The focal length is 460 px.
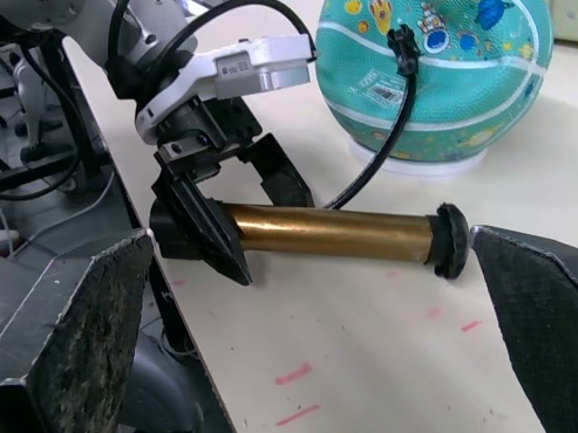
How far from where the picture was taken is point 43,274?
72 millimetres

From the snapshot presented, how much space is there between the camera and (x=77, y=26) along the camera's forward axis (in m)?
0.269

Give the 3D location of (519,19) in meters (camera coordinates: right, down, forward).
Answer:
(0.140, -0.120, 0.280)

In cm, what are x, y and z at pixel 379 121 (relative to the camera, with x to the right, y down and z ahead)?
(6.2, -6.6, 32.1)

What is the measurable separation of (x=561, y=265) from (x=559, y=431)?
0.027 metres

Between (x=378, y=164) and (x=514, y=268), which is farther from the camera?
(x=378, y=164)

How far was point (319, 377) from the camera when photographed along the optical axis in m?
0.234

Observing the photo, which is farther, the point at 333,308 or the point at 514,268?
the point at 333,308

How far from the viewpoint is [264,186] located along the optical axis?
333 millimetres

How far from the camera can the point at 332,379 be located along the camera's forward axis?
9.16 inches

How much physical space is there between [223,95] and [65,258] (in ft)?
0.617

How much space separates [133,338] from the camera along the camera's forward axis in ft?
0.277

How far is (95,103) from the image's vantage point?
51.3 cm

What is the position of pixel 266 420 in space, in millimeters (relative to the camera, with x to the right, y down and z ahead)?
(-11, 97, 218)

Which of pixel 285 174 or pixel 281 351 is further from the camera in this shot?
pixel 285 174

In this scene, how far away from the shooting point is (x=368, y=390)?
0.743 feet

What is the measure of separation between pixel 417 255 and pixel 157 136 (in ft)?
0.550

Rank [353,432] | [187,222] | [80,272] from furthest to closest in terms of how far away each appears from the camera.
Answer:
[187,222], [353,432], [80,272]

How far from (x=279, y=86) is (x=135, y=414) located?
437 millimetres

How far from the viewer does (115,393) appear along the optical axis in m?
0.076

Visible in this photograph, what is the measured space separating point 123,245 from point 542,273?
0.074 meters

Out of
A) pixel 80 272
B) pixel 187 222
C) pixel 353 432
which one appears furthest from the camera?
pixel 187 222

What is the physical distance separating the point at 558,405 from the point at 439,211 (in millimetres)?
211
